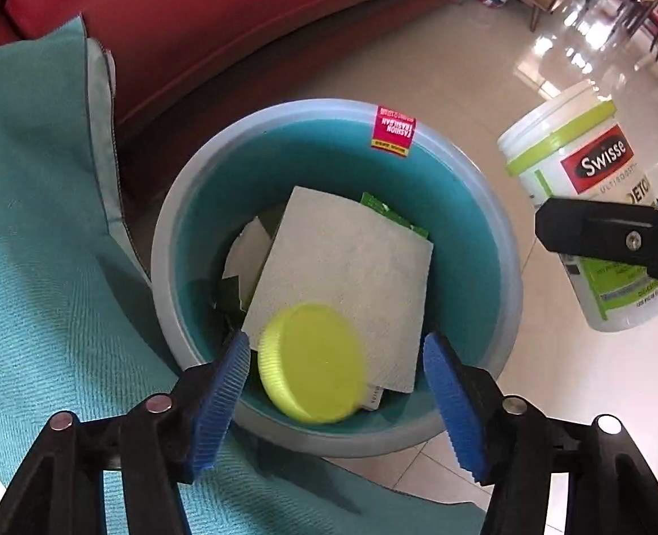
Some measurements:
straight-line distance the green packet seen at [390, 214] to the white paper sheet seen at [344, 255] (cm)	6.3
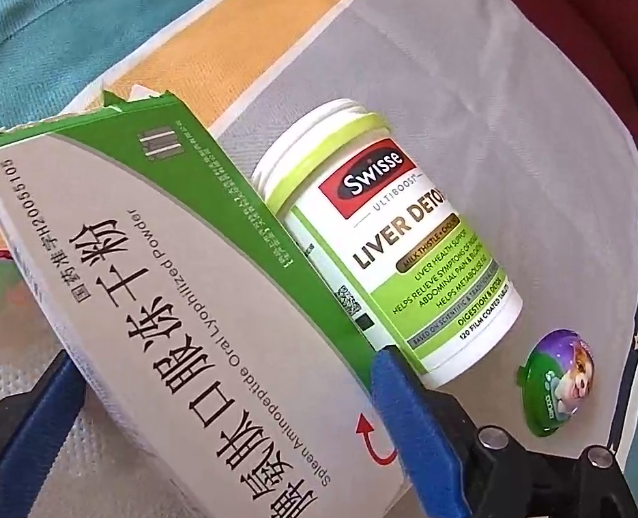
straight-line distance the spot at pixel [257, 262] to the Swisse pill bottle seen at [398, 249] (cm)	3.9
